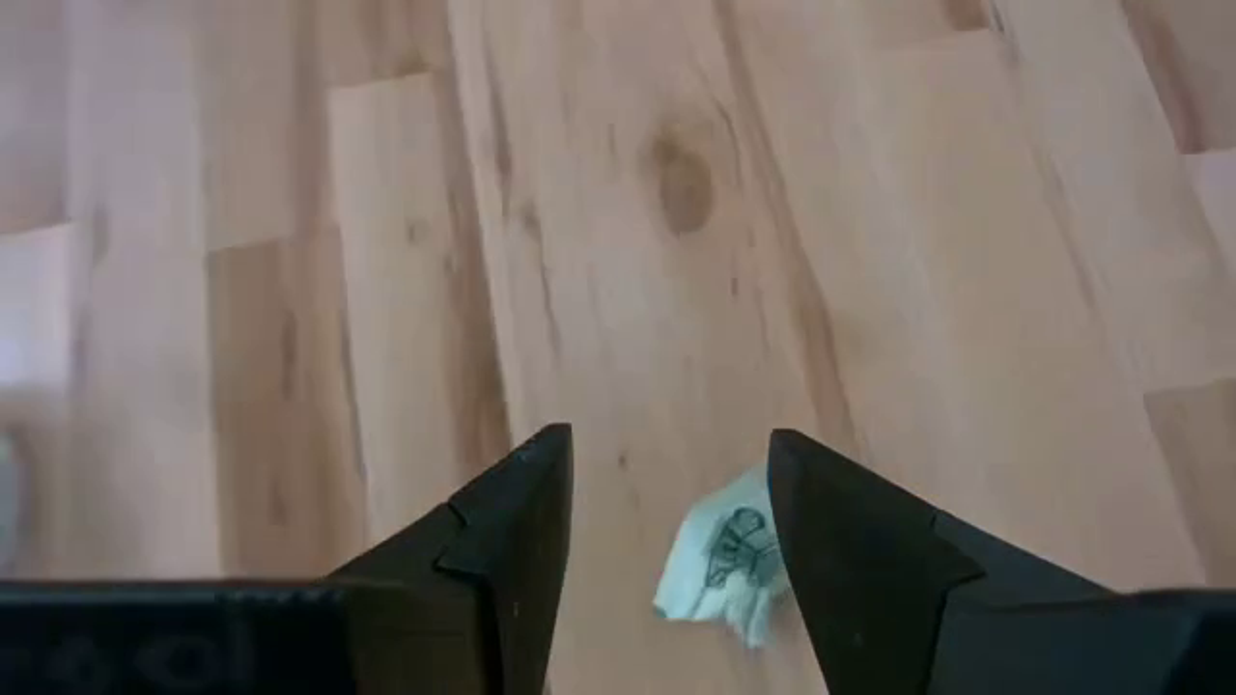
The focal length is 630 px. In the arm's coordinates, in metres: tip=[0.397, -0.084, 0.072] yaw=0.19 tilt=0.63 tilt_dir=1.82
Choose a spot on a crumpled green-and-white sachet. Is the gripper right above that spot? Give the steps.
Crumpled green-and-white sachet: pixel (725, 574)
Going straight down, the gripper lands at: (669, 489)
Gap right in the picture ~ 0.014 m
Gap up in the picture ~ -0.023 m
Picture right, in the arm's axes = (cos(yaw), sin(yaw)) = (cos(0.19), sin(0.19)) = (0.982, 0.189)
Picture up, in the arm's axes = (-sin(yaw), cos(yaw)) = (-0.189, 0.982)
Move = gap right * picture right + gap up * picture up = 0.014 * (0.982, 0.189) + (-0.023) * (-0.189, 0.982) = (0.018, -0.020) m
New position = tip + move = (0.397, -0.084) + (0.018, -0.020) = (0.415, -0.104) m
Length of the move = sqrt(0.018**2 + (-0.020)**2) = 0.027 m
Lined up (within 0.02 m)? 0.027 >= 0.02, so no
